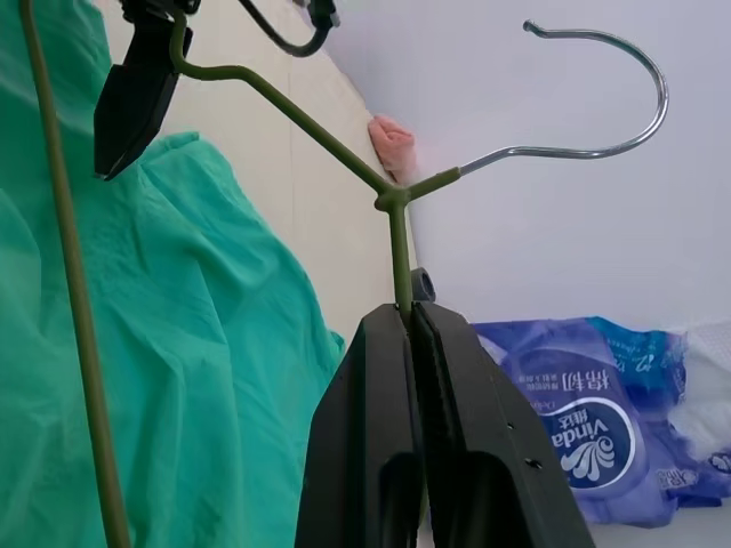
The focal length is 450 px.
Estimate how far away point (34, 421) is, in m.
0.161
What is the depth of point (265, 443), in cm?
28.3
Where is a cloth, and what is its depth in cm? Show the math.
Location: (392, 142)
Edge pixels: (378, 157), (413, 139)
Apparent size = √((413 - 378)² + (157 - 139)²) = 39 px
Real size ≈ 6.9 cm
Distance from the camera = focal length × real size / apparent size = 450 × 6.9 / 39 = 79.6 cm
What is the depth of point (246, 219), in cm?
34.6
